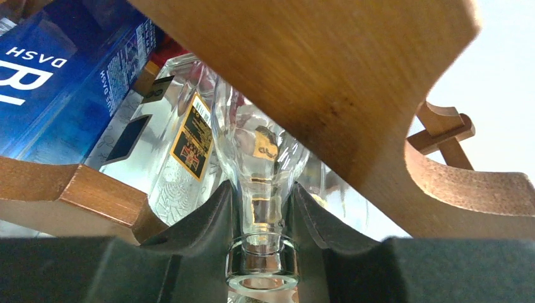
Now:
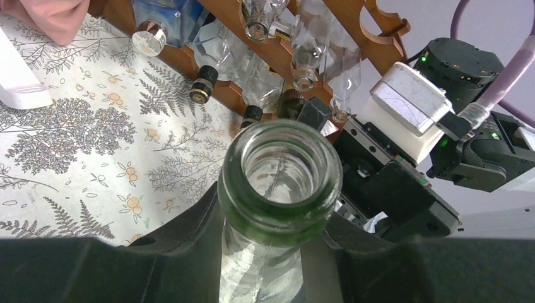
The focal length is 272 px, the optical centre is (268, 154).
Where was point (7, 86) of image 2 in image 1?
out of view
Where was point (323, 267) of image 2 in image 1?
on the gripper
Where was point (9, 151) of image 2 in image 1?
out of view
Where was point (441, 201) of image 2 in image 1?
out of view
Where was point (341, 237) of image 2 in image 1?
on the gripper
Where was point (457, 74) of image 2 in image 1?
out of view
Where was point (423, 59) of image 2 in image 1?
out of view
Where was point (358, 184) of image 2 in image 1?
out of view
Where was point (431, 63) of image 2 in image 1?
out of view
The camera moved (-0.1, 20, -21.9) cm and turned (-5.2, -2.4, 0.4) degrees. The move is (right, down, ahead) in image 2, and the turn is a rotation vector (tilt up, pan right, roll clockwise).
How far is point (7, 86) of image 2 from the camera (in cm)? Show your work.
In image 1: out of view, so can't triangulate
Depth ≈ 23.8 cm
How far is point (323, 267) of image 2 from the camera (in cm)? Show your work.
In image 1: it moves with the camera, so can't triangulate
Depth ≈ 7.2 cm
